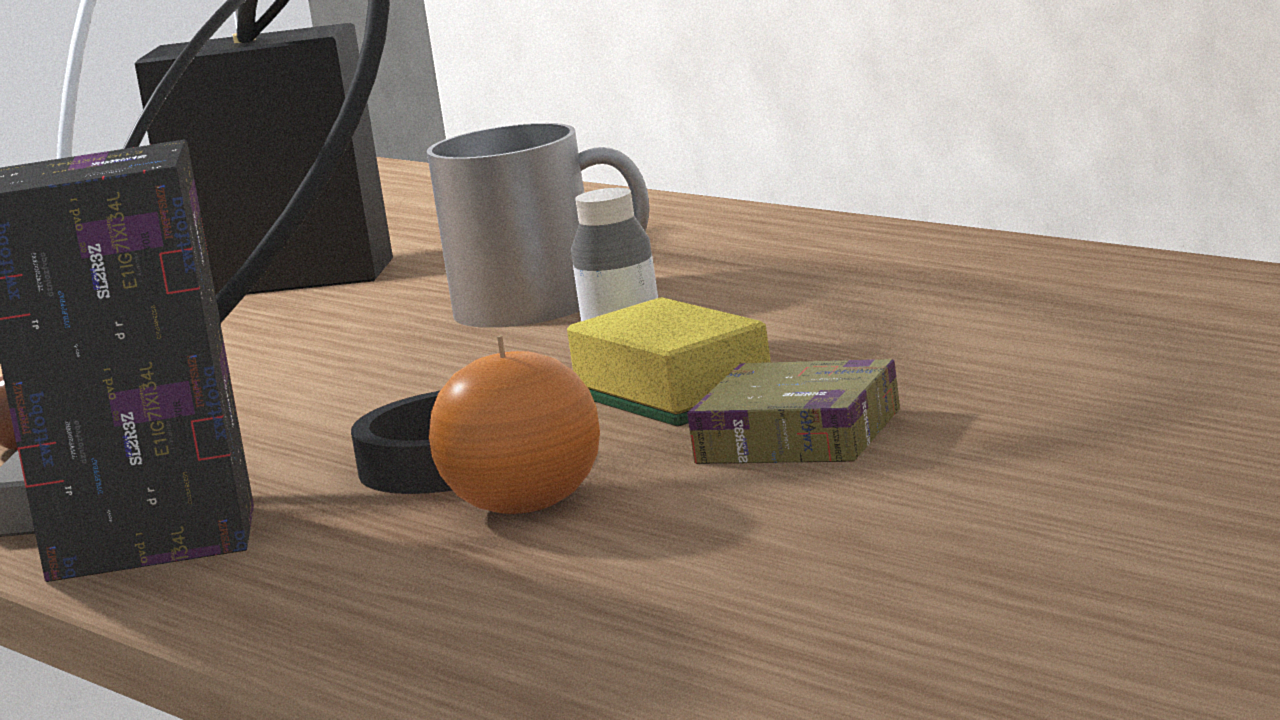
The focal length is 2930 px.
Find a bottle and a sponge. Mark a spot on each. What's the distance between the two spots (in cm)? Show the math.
Bottle: at (611, 254), depth ≈ 155.9 cm
Sponge: at (662, 355), depth ≈ 144.4 cm
Difference in the image plane ≈ 6.0 cm
Depth difference = 155.9 - 144.4 = 11.5 cm
Distance = sqrt(difference in the image plane^2 + depth difference^2) = sqrt(6.0^2 + 11.5^2) = 13.0 cm
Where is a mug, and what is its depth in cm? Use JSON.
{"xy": [516, 219], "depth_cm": 166.9}
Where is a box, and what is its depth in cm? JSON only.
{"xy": [794, 412], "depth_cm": 136.3}
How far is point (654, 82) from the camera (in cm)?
211.5
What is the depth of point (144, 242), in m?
1.32
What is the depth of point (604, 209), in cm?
155.9
